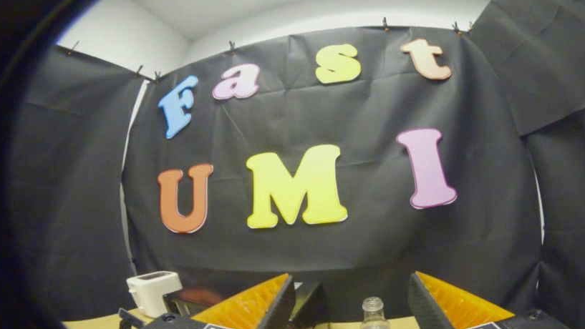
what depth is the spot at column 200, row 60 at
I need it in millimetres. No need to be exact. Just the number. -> 1121
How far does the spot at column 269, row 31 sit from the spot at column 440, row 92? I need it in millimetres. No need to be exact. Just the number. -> 1128
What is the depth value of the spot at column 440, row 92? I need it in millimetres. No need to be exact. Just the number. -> 715
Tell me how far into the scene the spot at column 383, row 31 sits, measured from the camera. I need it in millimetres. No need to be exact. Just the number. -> 873
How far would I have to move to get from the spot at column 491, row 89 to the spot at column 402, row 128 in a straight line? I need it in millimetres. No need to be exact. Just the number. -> 455
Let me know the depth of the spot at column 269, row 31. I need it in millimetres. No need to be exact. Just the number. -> 1265
